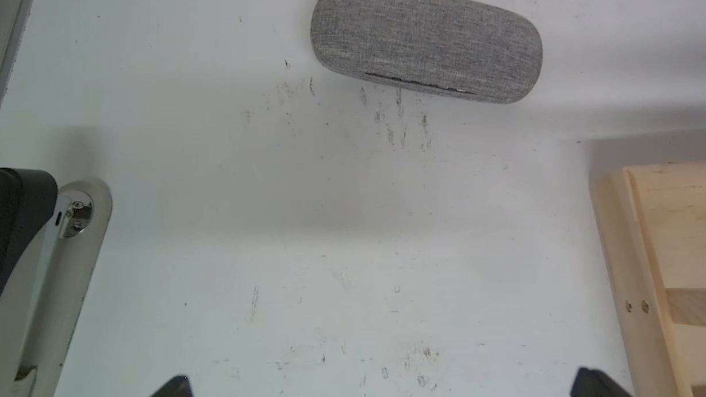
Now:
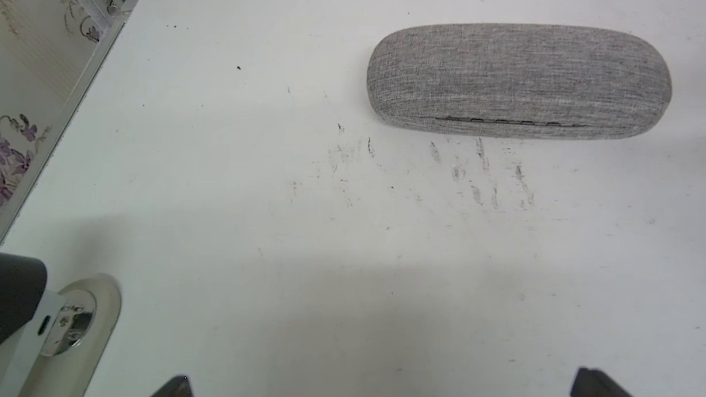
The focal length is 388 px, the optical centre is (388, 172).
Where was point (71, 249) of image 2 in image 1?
[61, 152]
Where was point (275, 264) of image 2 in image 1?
[234, 179]
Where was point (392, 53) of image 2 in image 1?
[333, 9]
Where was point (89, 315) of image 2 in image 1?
[88, 209]
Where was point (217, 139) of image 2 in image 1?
[175, 62]
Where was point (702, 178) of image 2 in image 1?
[547, 139]
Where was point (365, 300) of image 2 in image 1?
[302, 209]
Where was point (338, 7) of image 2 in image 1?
out of view
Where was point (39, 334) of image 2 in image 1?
[56, 225]
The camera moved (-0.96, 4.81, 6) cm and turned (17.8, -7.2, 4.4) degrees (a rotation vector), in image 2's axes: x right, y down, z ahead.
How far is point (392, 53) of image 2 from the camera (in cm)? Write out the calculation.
In image 1: (333, 9)
Lens distortion: small, but non-square pixels can throw off triangulation
Depth ~ 22.3 cm
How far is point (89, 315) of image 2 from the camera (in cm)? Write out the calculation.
In image 1: (88, 209)
Lens distortion: small, but non-square pixels can throw off triangulation
Depth ~ 18.5 cm
